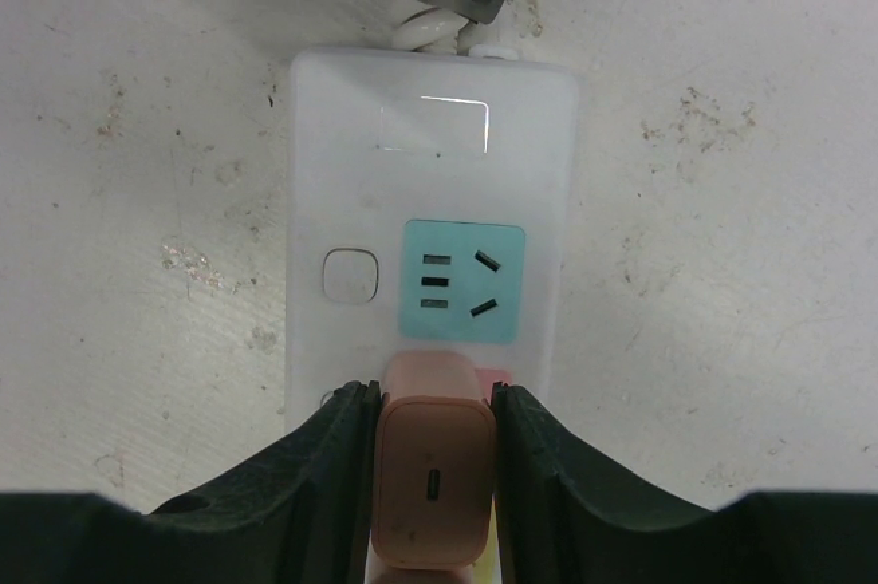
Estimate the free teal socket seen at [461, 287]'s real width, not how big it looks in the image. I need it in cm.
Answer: 3.4
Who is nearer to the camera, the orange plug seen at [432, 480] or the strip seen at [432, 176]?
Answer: orange plug
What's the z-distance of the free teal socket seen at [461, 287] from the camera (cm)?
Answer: 16.6
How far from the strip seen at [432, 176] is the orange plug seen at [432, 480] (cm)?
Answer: 8.0
